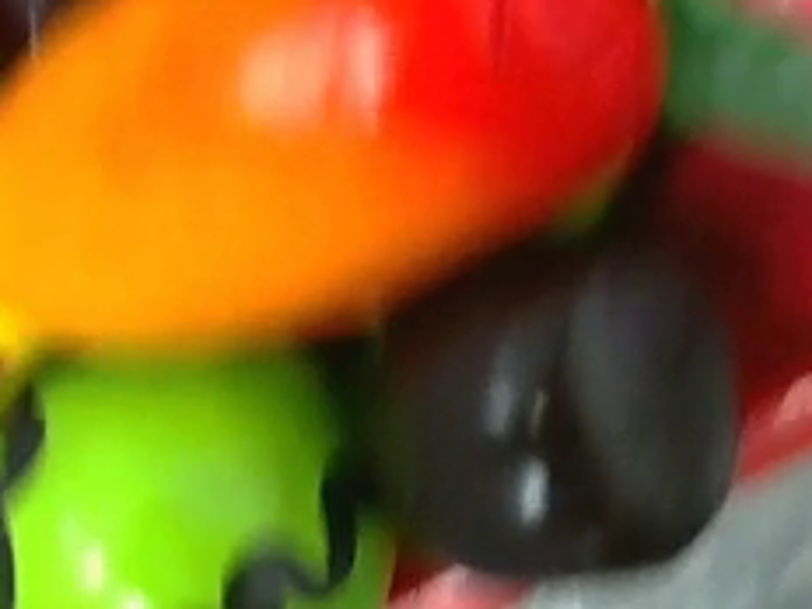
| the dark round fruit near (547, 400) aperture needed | 0.061 m |
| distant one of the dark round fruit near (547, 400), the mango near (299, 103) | the dark round fruit |
